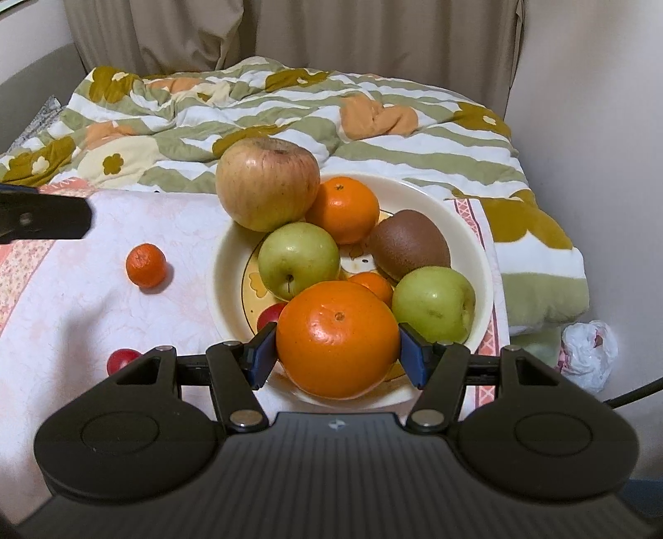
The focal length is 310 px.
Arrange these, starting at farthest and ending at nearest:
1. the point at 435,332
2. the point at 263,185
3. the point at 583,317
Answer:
1. the point at 583,317
2. the point at 263,185
3. the point at 435,332

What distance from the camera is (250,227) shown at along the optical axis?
0.209 m

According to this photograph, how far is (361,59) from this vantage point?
1144mm

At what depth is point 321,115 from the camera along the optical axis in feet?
2.329

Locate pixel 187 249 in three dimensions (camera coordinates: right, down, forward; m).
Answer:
(-0.135, -0.005, 0.259)

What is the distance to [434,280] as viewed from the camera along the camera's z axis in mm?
175

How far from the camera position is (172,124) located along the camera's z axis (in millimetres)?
813

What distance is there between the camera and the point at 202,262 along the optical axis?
24.9cm

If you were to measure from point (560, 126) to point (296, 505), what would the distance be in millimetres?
1002

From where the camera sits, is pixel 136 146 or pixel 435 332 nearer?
pixel 435 332

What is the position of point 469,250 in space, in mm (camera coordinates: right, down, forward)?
(104, -4, 225)

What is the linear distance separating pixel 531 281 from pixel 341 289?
36.4 centimetres

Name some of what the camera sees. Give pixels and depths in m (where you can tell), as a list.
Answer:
- small mandarin (146,265): 0.215 m
- big apple (268,184): 0.188 m
- bowl (220,281): 0.203 m
- little red fruit (122,359)
- kiwi (408,244): 0.214 m

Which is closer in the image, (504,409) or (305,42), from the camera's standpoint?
(504,409)

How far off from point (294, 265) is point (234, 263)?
64mm

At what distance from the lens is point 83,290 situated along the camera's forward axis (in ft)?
0.731

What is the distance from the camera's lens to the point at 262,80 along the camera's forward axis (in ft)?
3.165

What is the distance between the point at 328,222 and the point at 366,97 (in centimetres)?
73.2
